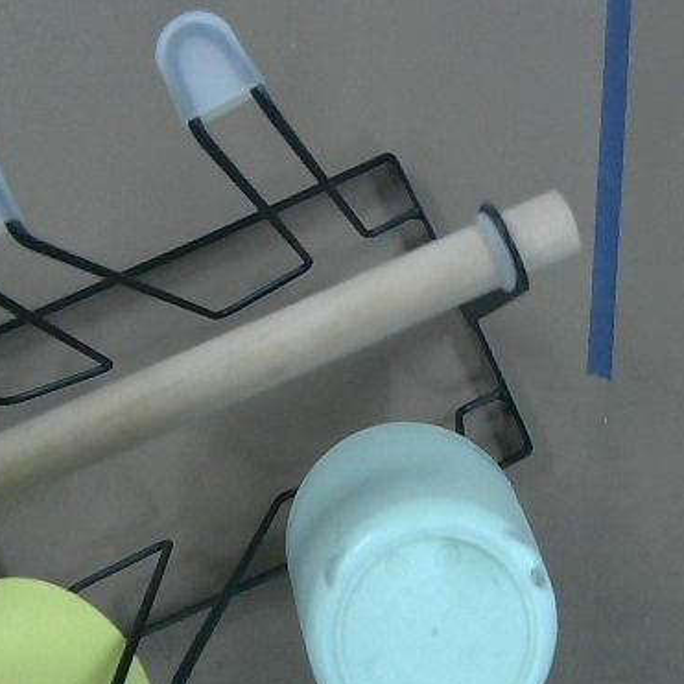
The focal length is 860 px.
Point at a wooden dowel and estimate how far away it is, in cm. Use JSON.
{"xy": [415, 286], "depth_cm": 17.2}
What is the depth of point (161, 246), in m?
0.352
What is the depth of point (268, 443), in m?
0.347
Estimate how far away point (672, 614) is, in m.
0.348
